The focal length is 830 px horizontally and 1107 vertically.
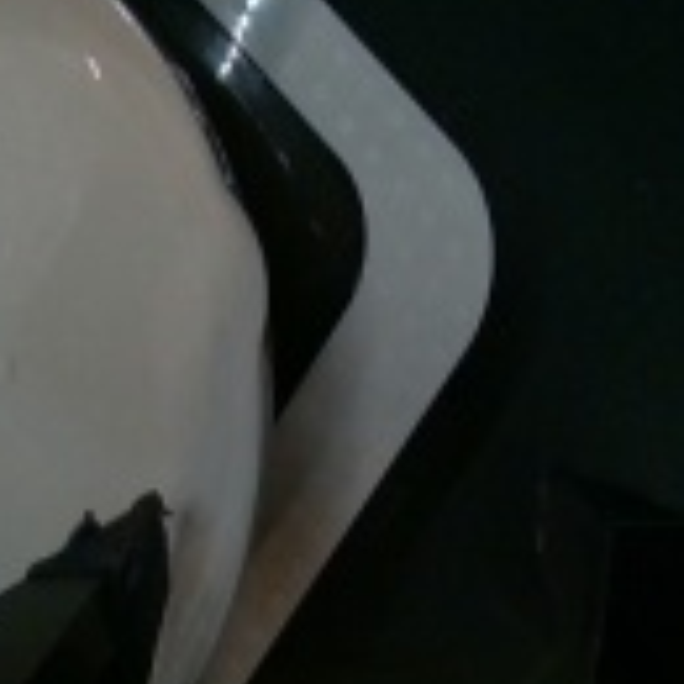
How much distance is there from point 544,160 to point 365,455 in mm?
67

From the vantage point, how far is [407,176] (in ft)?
0.515

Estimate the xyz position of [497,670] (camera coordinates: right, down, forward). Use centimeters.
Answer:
(3.6, 5.7, 19.0)

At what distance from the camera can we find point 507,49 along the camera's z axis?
0.614 feet

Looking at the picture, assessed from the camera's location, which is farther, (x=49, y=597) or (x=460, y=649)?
(x=460, y=649)

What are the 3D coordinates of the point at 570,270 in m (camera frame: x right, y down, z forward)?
(0.051, -0.012, 0.186)

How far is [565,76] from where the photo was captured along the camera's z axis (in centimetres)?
18.6

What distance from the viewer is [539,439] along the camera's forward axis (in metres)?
0.187

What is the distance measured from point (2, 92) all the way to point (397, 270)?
7.7 cm

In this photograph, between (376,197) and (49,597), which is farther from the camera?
(376,197)

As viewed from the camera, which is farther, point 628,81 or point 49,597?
point 628,81

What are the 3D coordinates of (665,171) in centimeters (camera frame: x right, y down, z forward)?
(7.0, -2.8, 18.3)

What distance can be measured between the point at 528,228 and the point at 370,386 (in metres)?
0.052

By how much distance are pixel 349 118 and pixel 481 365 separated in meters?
0.056

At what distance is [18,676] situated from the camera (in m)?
0.086

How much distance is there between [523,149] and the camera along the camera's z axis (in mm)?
187

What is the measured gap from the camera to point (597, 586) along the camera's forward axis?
0.123m

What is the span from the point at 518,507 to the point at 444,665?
0.108ft

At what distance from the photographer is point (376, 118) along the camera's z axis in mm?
157

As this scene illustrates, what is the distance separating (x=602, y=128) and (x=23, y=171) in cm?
12.0

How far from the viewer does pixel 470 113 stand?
188 millimetres
